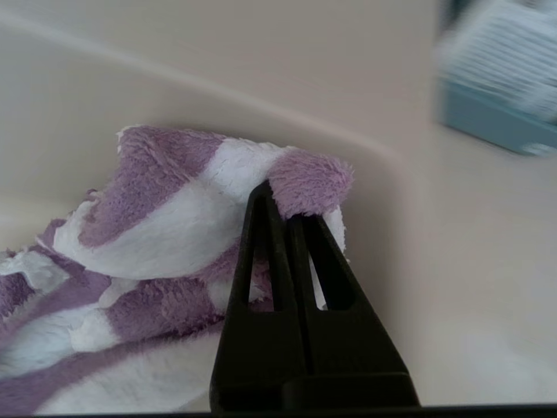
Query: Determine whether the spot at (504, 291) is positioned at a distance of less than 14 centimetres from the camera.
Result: no
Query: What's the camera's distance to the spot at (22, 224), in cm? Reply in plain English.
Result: Along the camera's viewing axis, the spot at (22, 224) is 20.5 centimetres out.
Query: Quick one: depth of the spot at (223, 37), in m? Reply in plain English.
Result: The spot at (223, 37) has a depth from the camera of 0.153 metres.
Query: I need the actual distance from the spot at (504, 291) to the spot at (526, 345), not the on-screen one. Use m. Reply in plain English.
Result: distance from the spot at (504, 291) to the spot at (526, 345) is roughly 0.030 metres
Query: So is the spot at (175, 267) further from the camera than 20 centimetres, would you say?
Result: no
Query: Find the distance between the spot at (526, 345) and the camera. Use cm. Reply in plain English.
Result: Measured from the camera, the spot at (526, 345) is 20.2 centimetres away.
